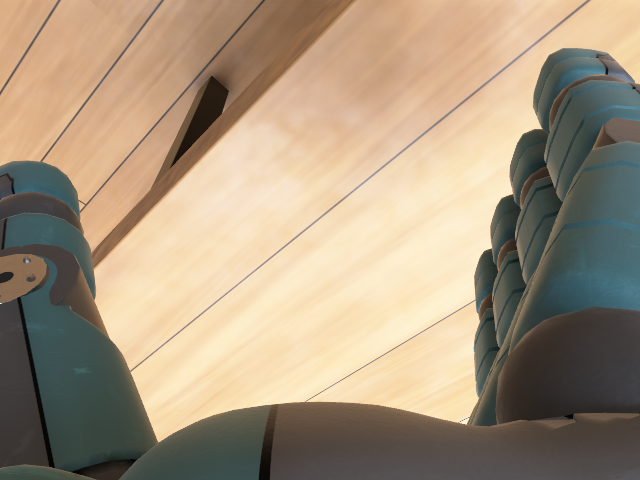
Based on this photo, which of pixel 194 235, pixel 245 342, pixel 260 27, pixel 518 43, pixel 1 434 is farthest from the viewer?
pixel 260 27

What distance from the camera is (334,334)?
1.174ft

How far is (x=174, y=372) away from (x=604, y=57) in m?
0.361

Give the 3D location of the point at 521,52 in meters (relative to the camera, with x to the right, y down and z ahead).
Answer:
(0.104, -0.097, 0.231)

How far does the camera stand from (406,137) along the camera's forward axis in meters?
0.257

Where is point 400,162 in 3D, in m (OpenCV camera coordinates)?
(0.048, -0.046, 0.266)

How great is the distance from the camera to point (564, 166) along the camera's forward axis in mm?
110

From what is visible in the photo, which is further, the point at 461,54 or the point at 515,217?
the point at 461,54

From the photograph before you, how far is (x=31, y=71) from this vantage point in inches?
38.04

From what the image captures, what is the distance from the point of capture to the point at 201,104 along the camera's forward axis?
85.9 cm

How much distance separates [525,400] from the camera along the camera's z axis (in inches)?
2.02

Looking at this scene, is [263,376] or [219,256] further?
[263,376]

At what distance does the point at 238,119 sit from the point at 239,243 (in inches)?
3.39

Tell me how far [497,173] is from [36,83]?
1062mm

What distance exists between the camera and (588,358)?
4.8cm

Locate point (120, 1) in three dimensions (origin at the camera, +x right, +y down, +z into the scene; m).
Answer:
(-0.399, -0.476, 0.893)

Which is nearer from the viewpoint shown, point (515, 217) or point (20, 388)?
point (20, 388)

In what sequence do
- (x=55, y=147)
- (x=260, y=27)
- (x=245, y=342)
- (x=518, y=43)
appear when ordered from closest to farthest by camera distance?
1. (x=518, y=43)
2. (x=245, y=342)
3. (x=260, y=27)
4. (x=55, y=147)

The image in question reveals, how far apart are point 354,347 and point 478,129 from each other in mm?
199

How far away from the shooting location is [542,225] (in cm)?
12.1

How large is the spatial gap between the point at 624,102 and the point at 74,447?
0.436 ft

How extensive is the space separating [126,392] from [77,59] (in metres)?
1.070

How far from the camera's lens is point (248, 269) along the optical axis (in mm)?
312
